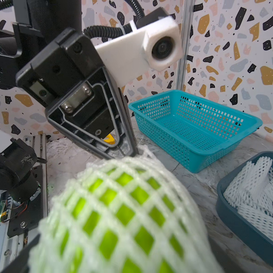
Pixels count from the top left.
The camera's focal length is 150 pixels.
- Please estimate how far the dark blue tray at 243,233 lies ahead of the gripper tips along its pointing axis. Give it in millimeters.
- 118 mm.
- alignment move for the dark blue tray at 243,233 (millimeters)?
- 223 mm to the right, 191 mm down.
